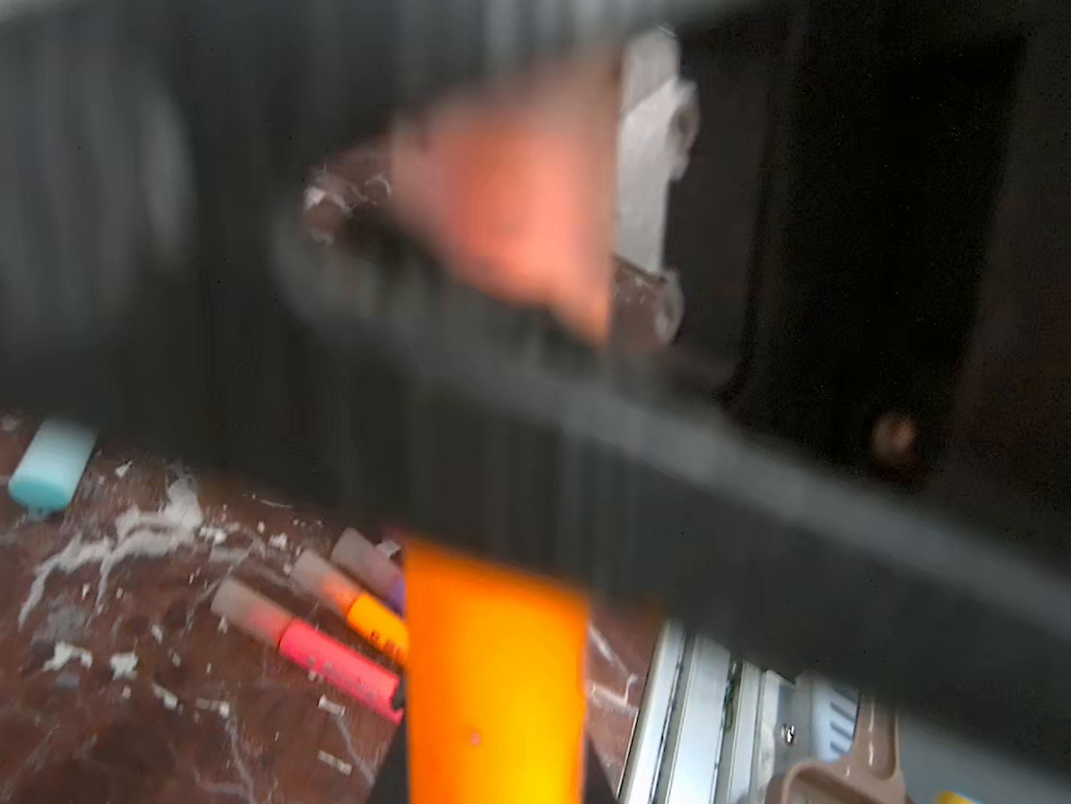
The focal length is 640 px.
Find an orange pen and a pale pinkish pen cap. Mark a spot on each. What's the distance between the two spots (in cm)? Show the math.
Orange pen: pixel (320, 579), depth ≈ 31.3 cm
Pale pinkish pen cap: pixel (237, 602), depth ≈ 29.4 cm
Gap across the image ≈ 3.3 cm
Depth gap = 31.3 - 29.4 = 1.9 cm
Straight-line distance = √(gap across the image² + depth gap²) = √(3.3² + 1.9²) = 3.8 cm
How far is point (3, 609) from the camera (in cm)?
27.2
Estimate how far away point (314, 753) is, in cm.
27.3
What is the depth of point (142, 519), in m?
0.316
